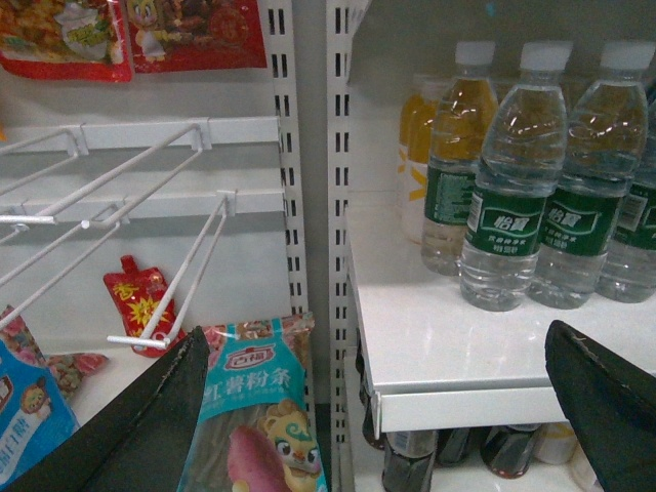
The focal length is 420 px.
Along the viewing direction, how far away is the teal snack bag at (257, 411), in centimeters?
approximately 52.3 cm
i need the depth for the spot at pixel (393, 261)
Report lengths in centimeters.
approximately 47.2 cm
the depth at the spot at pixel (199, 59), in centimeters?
approximately 45.1 cm
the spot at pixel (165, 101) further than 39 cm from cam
yes
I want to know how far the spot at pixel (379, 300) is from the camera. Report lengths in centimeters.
approximately 40.7 cm
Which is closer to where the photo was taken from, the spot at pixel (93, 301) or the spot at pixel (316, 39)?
the spot at pixel (316, 39)
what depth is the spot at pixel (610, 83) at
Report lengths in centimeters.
approximately 31.4 cm
